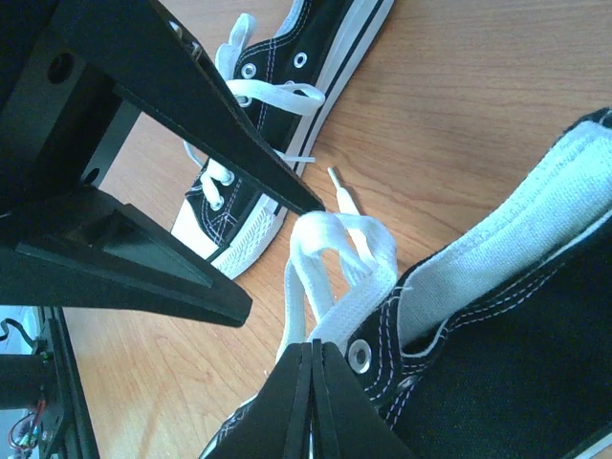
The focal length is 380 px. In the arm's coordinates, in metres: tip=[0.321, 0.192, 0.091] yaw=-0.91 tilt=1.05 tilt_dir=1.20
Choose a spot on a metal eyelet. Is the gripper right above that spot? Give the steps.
Metal eyelet: pixel (360, 351)
Where the gripper would land: (361, 365)
Offset right in the image ≈ 0.002 m
Offset up in the image ≈ 0.004 m
Image right, in the arm's axes = (cos(yaw), sin(yaw)) = (cos(-0.91), sin(-0.91)) = (0.614, -0.790)
Image up, in the arm's axes = (-sin(yaw), cos(yaw)) = (0.790, 0.614)
Move = offset right × image right + offset up × image up = 0.002 × (0.614, -0.790) + 0.004 × (0.790, 0.614) = (0.004, 0.001) m
Target = tip + move = (0.321, 0.192) + (0.004, 0.001) = (0.325, 0.193) m
Distance to move = √(0.004² + 0.001²) = 0.004 m
Lined up (within 0.02 m)? 0.004 < 0.02, so yes
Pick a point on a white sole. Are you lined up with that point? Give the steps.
White sole: pixel (262, 225)
Where the gripper would land: (361, 365)
Offset right in the image ≈ -0.098 m
Offset up in the image ≈ 0.086 m
Image right, in the arm's axes = (cos(yaw), sin(yaw)) = (cos(-0.91), sin(-0.91)) = (0.614, -0.790)
Image up, in the arm's axes = (-sin(yaw), cos(yaw)) = (0.790, 0.614)
Move = offset right × image right + offset up × image up = -0.098 × (0.614, -0.790) + 0.086 × (0.790, 0.614) = (0.008, 0.130) m
Target = tip + move = (0.321, 0.192) + (0.008, 0.130) = (0.329, 0.322) m
Distance to move = √(0.008² + 0.130²) = 0.130 m
Lined up (within 0.02 m)? 0.130 ≥ 0.02, so no
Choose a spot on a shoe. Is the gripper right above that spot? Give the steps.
Shoe: pixel (288, 78)
Where the gripper would land: (361, 365)
Offset right in the image ≈ -0.058 m
Offset up in the image ≈ 0.163 m
Image right, in the arm's axes = (cos(yaw), sin(yaw)) = (cos(-0.91), sin(-0.91)) = (0.614, -0.790)
Image up, in the arm's axes = (-sin(yaw), cos(yaw)) = (0.790, 0.614)
Move = offset right × image right + offset up × image up = -0.058 × (0.614, -0.790) + 0.163 × (0.790, 0.614) = (0.093, 0.146) m
Target = tip + move = (0.321, 0.192) + (0.093, 0.146) = (0.414, 0.338) m
Distance to move = √(0.093² + 0.146²) = 0.173 m
Lined up (within 0.02 m)? 0.173 ≥ 0.02, so no
